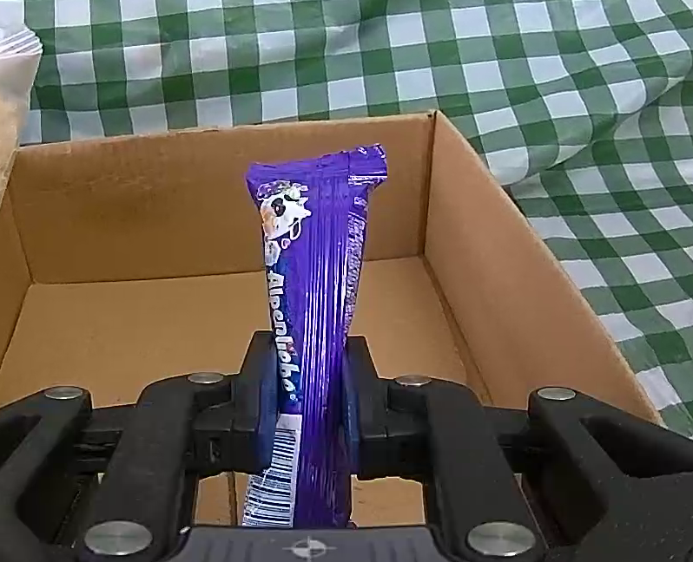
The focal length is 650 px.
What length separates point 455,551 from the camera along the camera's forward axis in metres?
0.060

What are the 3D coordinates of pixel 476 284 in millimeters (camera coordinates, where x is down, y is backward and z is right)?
(2, -343, 69)

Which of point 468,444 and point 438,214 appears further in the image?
point 438,214

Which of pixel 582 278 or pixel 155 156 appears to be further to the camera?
pixel 582 278

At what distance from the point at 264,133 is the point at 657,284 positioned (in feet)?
1.015

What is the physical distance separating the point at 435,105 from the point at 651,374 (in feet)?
0.976

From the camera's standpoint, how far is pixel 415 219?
42.0cm

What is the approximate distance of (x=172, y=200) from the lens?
15.16 inches

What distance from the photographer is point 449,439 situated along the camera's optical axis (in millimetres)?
83

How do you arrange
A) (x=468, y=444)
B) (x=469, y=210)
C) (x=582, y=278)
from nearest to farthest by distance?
(x=468, y=444), (x=469, y=210), (x=582, y=278)

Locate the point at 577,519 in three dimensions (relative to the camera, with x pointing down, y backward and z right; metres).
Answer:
(0.029, -0.071, 0.028)

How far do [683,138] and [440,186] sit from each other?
0.356 m

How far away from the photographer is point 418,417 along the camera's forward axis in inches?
3.87

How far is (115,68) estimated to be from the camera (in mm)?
533

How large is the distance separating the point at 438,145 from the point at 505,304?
4.68 inches

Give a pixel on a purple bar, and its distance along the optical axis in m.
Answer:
[313, 277], 0.141 m

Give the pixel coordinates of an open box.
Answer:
(526, 277)

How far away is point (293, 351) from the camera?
129 mm

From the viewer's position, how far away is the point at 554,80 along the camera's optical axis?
0.536 meters
